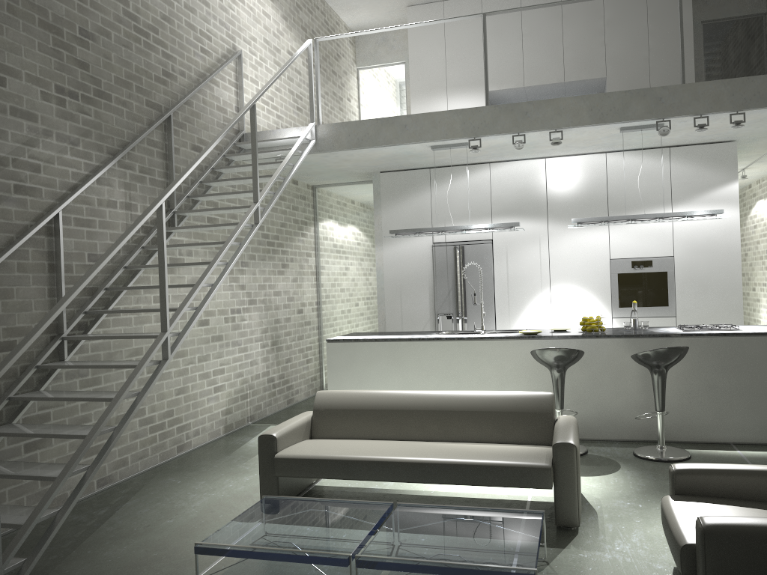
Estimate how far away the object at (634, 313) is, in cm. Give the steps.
Edges: (633, 300), (635, 330)
Real size ≈ 29.9 cm
Apparent size = √((635 - 633)² + (330 - 300)²) = 30 px
Focal length ≈ 660 px
Distance from the camera = focal length · real size / apparent size = 660 · 29.9 / 30 = 657.8 cm
